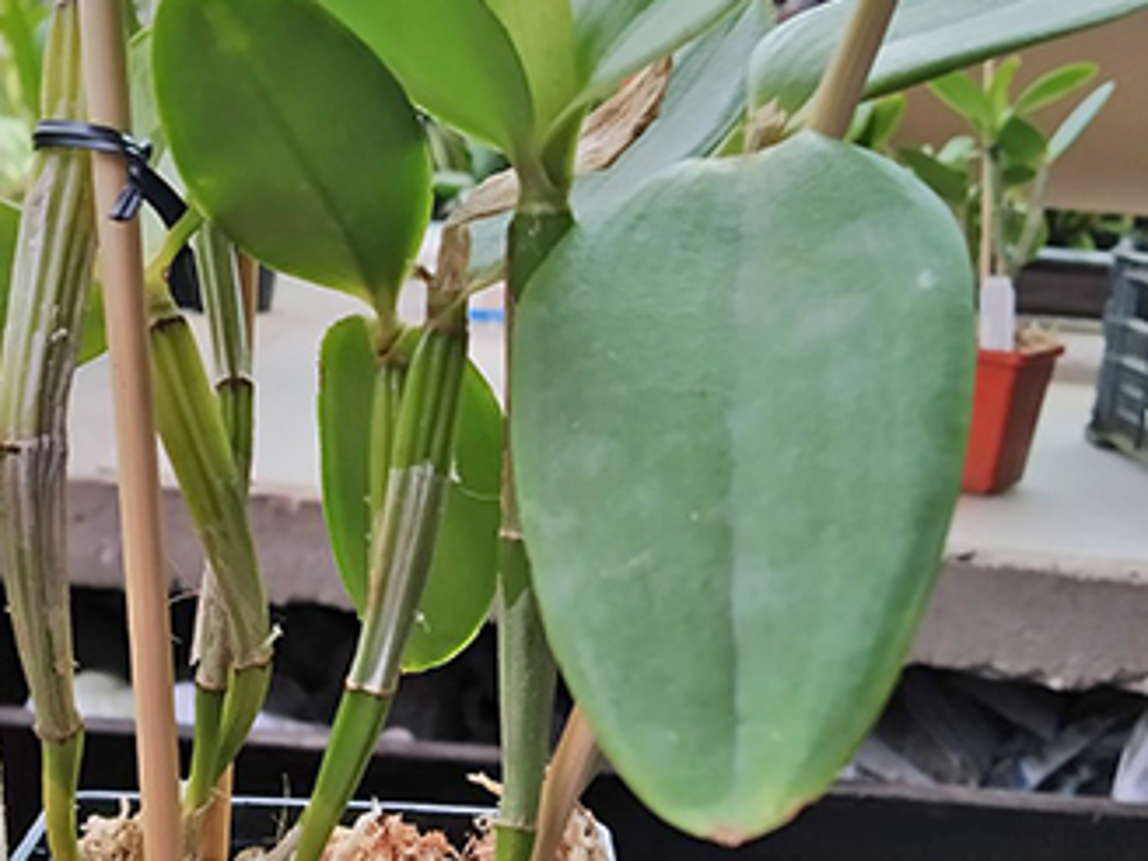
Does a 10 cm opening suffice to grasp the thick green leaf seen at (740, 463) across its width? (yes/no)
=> yes
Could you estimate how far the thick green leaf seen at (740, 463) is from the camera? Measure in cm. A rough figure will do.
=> Close to 35 cm.
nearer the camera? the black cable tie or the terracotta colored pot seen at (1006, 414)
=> The black cable tie is in front.
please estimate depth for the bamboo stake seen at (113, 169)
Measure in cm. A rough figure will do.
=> I'd estimate 44 cm.
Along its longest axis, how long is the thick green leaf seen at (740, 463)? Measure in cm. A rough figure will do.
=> Probably 11 cm.
